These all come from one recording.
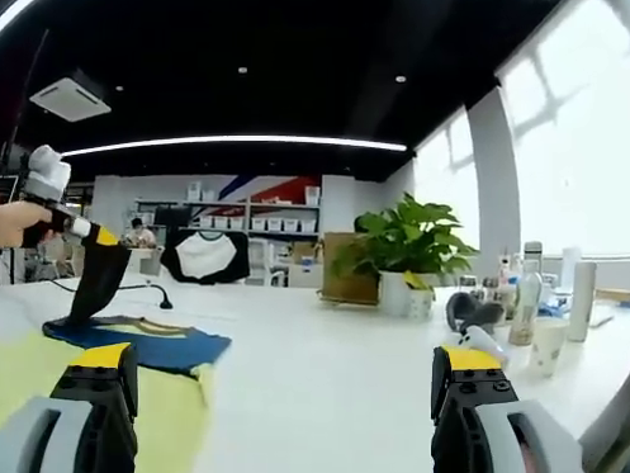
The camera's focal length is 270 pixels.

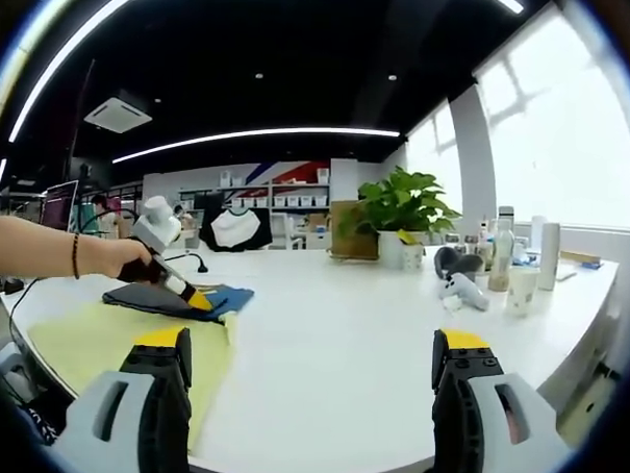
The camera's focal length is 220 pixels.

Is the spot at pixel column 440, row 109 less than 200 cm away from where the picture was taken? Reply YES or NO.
NO
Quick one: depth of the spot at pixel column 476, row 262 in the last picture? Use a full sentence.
The photo places the spot at pixel column 476, row 262 in the last picture at a depth of 43 cm.
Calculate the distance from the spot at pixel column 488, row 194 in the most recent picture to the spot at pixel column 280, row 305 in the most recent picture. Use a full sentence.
distance from the spot at pixel column 488, row 194 in the most recent picture to the spot at pixel column 280, row 305 in the most recent picture is roughly 246 cm
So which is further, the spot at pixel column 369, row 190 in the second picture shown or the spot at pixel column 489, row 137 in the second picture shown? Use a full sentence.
Of the spot at pixel column 369, row 190 in the second picture shown and the spot at pixel column 489, row 137 in the second picture shown, the camera is farther from the spot at pixel column 489, row 137 in the second picture shown.
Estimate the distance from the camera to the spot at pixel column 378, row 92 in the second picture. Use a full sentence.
The distance between the camera and the spot at pixel column 378, row 92 in the second picture comes out to 246 cm.
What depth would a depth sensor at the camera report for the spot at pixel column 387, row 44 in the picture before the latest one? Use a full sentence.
The spot at pixel column 387, row 44 in the picture before the latest one sits 185 cm from the camera.
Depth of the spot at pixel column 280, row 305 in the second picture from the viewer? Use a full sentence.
The camera sees the spot at pixel column 280, row 305 in the second picture at a depth of 41 cm.
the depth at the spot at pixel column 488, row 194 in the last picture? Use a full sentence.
Looking through the camera, the spot at pixel column 488, row 194 in the last picture is about 180 cm away.
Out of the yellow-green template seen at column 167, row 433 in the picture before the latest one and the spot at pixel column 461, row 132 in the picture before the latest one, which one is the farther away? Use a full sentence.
Of the yellow-green template seen at column 167, row 433 in the picture before the latest one and the spot at pixel column 461, row 132 in the picture before the latest one, the more distant from the viewpoint is the spot at pixel column 461, row 132 in the picture before the latest one.
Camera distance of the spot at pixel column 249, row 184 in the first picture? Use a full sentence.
The spot at pixel column 249, row 184 in the first picture sits 525 cm from the camera.
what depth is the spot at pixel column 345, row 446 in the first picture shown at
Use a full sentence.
The camera is separated from the spot at pixel column 345, row 446 in the first picture shown by 19 cm.
